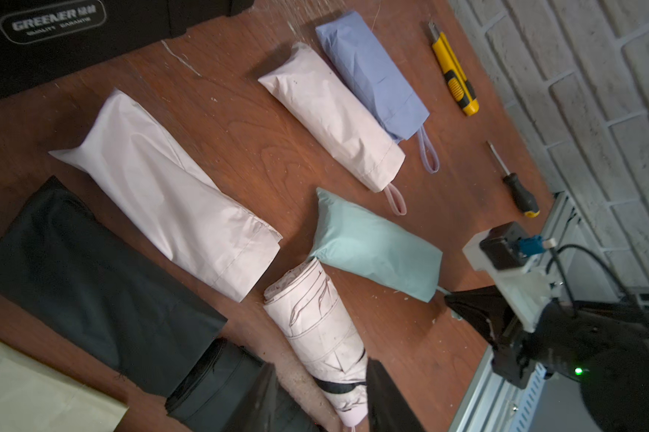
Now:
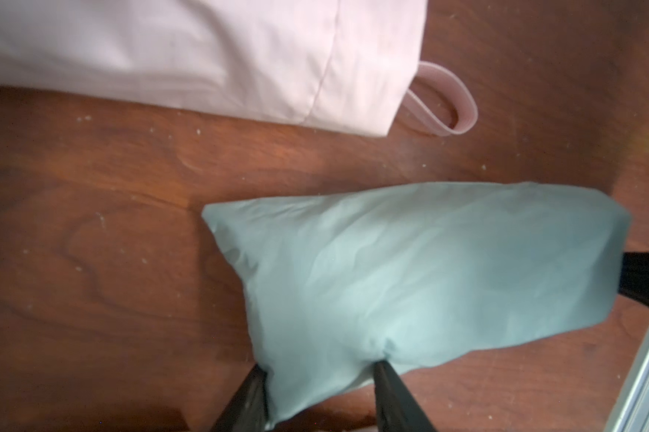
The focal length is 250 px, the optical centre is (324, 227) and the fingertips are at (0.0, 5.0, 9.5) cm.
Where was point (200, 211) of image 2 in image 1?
[315, 188]
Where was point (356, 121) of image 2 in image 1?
[374, 186]
